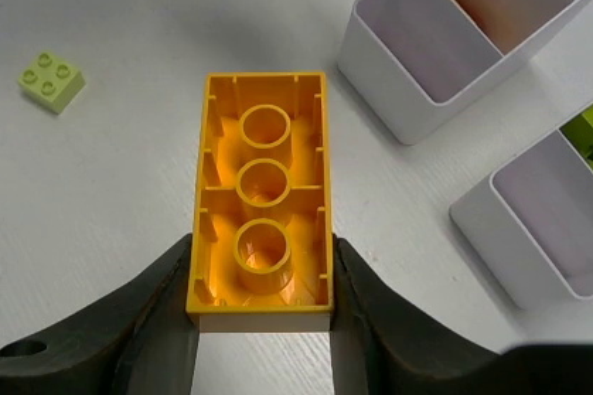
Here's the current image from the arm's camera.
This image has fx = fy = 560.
1. Estimate how far from the lens the small lime brick at column 53, row 81 is. I need it in mm.
Around 388 millimeters.
2. How wide is the small lime brick at column 53, row 81 where the fingers would close on it (mm)?
34 millimeters wide.
